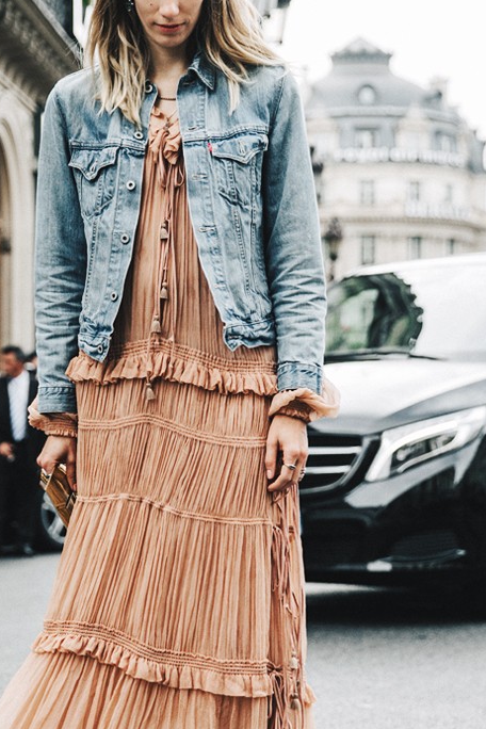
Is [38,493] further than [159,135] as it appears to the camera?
Yes

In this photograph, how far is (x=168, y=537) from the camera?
9.79 feet

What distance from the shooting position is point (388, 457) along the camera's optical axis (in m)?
7.43

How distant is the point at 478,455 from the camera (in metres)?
7.57

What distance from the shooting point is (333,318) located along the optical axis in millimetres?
9076

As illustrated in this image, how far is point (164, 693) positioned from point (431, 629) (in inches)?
190

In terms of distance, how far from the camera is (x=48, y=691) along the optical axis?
2.93m

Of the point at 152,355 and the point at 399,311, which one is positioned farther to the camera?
the point at 399,311

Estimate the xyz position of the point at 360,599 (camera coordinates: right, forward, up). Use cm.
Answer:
(66, 882, -133)

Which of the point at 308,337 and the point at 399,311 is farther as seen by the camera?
the point at 399,311

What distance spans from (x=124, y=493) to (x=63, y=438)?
25cm

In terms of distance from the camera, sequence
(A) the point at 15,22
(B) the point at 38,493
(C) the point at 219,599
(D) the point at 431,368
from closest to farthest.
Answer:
(C) the point at 219,599
(D) the point at 431,368
(B) the point at 38,493
(A) the point at 15,22

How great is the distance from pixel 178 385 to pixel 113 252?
0.95 feet

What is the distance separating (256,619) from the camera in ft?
9.75

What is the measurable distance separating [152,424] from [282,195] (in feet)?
1.69

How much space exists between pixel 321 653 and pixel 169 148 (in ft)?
13.9

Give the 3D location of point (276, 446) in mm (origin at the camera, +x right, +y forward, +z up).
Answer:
(65, 3009, -157)

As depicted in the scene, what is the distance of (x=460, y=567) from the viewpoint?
298 inches

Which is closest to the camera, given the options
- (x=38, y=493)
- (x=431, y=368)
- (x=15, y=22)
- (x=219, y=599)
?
(x=219, y=599)

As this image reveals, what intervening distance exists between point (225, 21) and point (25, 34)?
22.2m

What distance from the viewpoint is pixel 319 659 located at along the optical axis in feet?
22.1

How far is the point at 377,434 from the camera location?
7.45 metres

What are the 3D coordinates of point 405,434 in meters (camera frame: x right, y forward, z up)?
(0.77, 7.48, -0.33)
